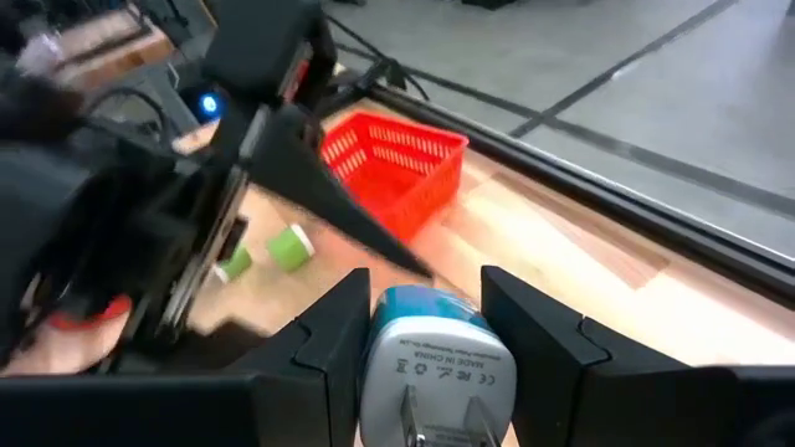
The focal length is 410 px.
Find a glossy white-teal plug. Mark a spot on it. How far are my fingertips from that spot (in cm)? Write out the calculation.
Where the fingertips would meet: at (434, 289), depth ≈ 10.9 cm
Glossy white-teal plug: at (432, 360), depth ≈ 7.6 cm
Forward = object depth - fingertip depth = 7.6 - 10.9 = -3.3 cm
Right of the fingertips ≈ -0.3 cm
Down from the fingertips ≈ 0.8 cm
Total distance = sqrt(forward^2 + right^2 + down^2) = sqrt((-3.3)^2 + (-0.3)^2 + 0.8^2) = 3.4 cm
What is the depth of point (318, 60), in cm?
16.8
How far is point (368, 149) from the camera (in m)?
0.465
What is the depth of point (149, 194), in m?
0.125
